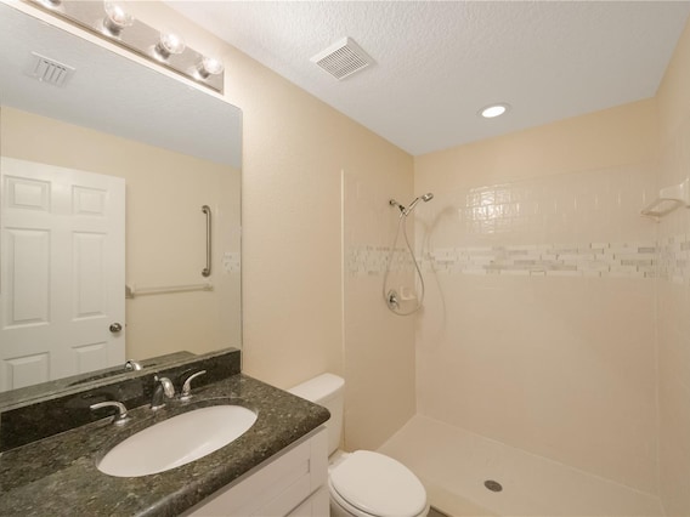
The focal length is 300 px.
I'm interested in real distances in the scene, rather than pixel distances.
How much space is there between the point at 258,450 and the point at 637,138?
7.89 feet

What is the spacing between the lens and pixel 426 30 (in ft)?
4.07

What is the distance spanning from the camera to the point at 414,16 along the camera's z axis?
117cm

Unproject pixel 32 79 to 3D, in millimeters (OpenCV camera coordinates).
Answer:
(-895, -513, 880)

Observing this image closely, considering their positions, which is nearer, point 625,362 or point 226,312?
point 226,312

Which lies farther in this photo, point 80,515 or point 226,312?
point 226,312

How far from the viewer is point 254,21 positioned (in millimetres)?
1200

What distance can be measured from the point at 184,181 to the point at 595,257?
2265 millimetres

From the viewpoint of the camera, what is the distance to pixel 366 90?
1.65 meters

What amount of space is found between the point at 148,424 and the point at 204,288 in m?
0.50

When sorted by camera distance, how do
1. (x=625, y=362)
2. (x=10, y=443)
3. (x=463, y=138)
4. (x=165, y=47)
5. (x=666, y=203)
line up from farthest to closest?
(x=463, y=138)
(x=625, y=362)
(x=666, y=203)
(x=165, y=47)
(x=10, y=443)

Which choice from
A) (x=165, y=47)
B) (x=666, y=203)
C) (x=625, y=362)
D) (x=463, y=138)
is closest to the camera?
(x=165, y=47)

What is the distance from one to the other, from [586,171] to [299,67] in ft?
5.88

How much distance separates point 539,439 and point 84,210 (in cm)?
273

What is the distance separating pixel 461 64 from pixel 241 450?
1.76m

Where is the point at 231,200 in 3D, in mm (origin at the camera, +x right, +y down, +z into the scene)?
(-489, -249, 1314)

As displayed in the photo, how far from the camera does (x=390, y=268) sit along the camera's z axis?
228 cm

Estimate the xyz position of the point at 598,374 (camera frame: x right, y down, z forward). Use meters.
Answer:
(1.53, 0.70, 1.82)

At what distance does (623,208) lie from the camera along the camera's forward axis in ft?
5.75

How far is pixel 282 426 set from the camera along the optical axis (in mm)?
894

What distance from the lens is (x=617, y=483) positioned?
176 centimetres

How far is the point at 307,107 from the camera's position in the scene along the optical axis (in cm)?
167

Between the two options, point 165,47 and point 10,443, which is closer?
point 10,443
